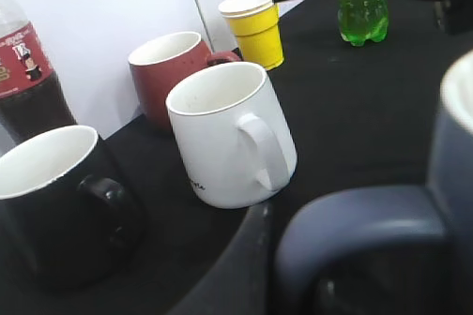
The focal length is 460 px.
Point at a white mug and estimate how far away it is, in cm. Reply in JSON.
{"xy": [228, 121], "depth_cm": 32.5}
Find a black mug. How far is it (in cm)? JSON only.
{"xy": [59, 194], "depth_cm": 29.8}
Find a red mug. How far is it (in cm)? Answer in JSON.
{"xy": [177, 63], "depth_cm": 45.2}
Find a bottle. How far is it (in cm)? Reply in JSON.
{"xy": [363, 19], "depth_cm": 54.4}
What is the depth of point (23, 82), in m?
0.380
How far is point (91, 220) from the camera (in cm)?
31.0
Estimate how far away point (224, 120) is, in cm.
32.4
